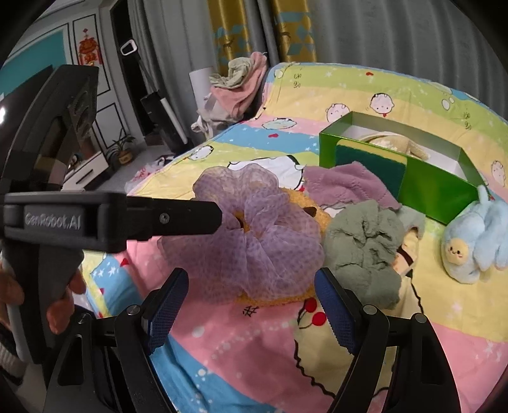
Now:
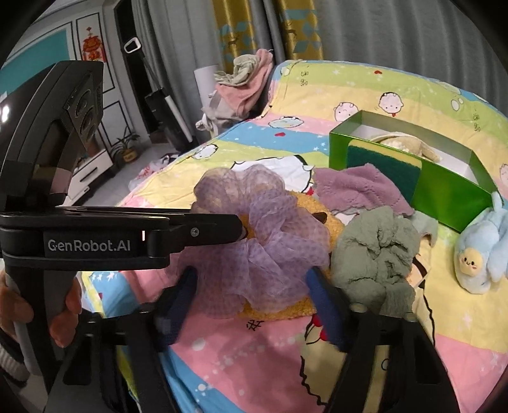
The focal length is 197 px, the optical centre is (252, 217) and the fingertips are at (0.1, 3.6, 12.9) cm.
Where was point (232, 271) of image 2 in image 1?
[231, 263]
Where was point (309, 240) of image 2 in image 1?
[302, 234]
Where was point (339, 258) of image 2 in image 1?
[327, 247]
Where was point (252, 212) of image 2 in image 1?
[247, 209]
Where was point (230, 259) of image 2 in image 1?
[229, 251]
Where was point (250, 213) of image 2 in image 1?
[245, 210]
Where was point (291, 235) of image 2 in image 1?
[285, 228]
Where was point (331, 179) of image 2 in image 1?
[320, 176]
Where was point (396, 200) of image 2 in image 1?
[382, 195]
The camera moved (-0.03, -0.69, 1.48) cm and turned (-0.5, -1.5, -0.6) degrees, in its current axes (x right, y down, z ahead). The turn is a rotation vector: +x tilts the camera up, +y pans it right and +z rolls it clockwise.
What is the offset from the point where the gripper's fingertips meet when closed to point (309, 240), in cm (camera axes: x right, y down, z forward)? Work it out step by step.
Same point in image 1: (302, 234)
Lens distortion: small
Without the rotation = (302, 234) rotated by (0.5, 1.5, 0.6) degrees = (307, 233)
Shift in y = 233 − 240 = -7 px, too small to triangulate
Depth by eye ≈ 12.0 cm
Right of the camera = (x − centre x) × depth ÷ focal length = (309 − 252) × 12.0 ÷ 197 = 3.5 cm
Down from the camera = (y − centre y) × depth ÷ focal length = (240 − 217) × 12.0 ÷ 197 = 1.4 cm
Offset = (right, down, depth) − fingertips = (3.5, 1.4, 12.0) − (0.1, 3.6, 12.9) = (3.4, -2.2, -0.9) cm
Between the fingers? no
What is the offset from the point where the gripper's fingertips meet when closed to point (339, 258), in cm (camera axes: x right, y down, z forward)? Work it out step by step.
Same point in image 1: (327, 247)
Lens distortion: too large to triangulate
Depth by eye ≈ 13.2 cm
Right of the camera ≈ 6.4 cm
Down from the camera ≈ 3.0 cm
Offset = (right, down, depth) − fingertips = (6.4, 3.0, 13.2) − (0.1, 3.6, 12.9) = (6.3, -0.6, 0.3) cm
Between the fingers? no
